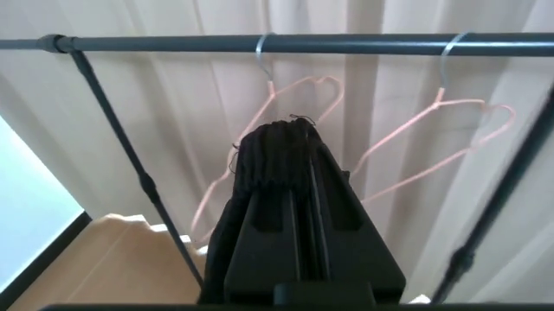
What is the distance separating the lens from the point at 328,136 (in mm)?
754

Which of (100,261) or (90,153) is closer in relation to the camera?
(90,153)

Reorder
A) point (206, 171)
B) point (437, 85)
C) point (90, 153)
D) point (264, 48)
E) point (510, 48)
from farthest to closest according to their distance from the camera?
1. point (90, 153)
2. point (206, 171)
3. point (437, 85)
4. point (264, 48)
5. point (510, 48)

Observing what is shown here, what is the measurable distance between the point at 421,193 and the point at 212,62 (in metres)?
0.65

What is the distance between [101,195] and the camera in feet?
5.04

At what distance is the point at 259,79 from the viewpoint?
0.69 meters

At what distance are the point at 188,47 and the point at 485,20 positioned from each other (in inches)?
18.84

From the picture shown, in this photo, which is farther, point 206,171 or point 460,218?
point 206,171

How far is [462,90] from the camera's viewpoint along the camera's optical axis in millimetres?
543

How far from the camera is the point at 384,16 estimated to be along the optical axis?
0.49 meters

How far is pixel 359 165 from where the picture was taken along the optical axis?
0.71 metres

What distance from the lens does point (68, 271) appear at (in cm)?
148.8

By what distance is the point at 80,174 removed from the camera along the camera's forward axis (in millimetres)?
1439

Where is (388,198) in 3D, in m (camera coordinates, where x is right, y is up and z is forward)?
(0.333, -0.124, 0.835)

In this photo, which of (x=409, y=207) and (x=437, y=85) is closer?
(x=437, y=85)

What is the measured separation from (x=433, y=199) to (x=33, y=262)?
184.4cm

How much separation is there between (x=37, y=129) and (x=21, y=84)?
0.26 m

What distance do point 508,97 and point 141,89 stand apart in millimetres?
919

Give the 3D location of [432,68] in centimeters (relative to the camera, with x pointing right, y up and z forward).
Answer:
(30.4, 17.3, 54.4)

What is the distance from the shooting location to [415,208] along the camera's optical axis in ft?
2.63

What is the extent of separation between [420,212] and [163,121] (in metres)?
0.84

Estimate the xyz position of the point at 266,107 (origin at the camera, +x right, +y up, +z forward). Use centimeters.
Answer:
(-2.6, 12.6, 71.9)

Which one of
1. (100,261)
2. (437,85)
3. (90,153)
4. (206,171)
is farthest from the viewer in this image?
(100,261)
